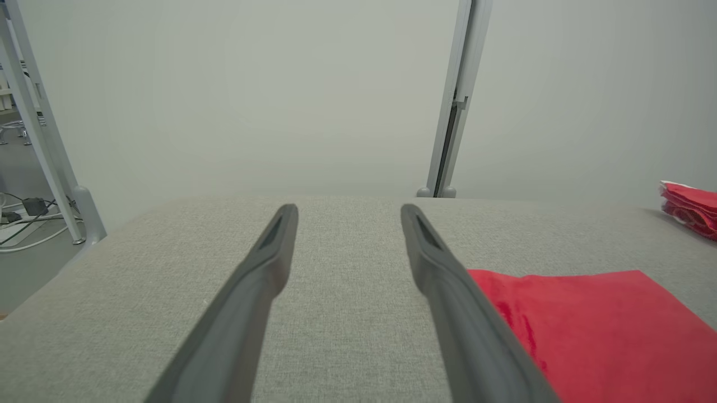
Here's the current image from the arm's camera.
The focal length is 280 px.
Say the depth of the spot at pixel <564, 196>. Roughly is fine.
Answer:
85 centimetres
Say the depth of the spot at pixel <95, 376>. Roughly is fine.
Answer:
19 centimetres
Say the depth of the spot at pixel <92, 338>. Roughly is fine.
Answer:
21 centimetres
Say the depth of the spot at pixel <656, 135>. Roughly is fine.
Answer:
78 centimetres
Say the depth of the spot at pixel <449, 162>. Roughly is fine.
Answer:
81 centimetres
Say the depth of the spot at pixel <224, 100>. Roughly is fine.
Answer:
68 centimetres
